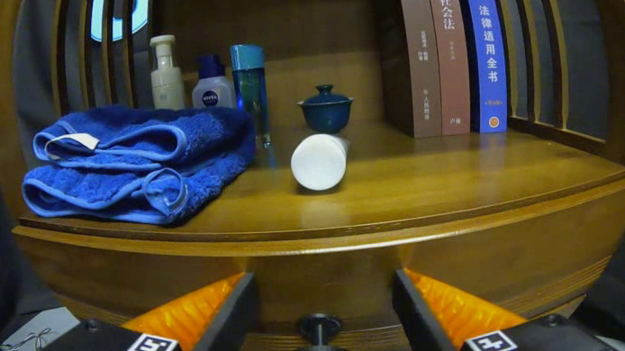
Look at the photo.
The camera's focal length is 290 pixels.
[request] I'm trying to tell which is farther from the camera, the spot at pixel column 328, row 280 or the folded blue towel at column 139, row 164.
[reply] The folded blue towel at column 139, row 164.
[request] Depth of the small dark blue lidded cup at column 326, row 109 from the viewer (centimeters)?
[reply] 34.9 centimeters.
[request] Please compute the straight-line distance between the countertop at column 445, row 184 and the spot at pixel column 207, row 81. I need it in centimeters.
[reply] 31.8 centimeters.
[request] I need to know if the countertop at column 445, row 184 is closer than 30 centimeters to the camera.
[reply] Yes.
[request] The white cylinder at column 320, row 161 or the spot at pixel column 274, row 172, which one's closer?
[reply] The white cylinder at column 320, row 161.
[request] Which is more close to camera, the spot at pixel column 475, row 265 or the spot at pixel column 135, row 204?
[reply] The spot at pixel column 475, row 265.
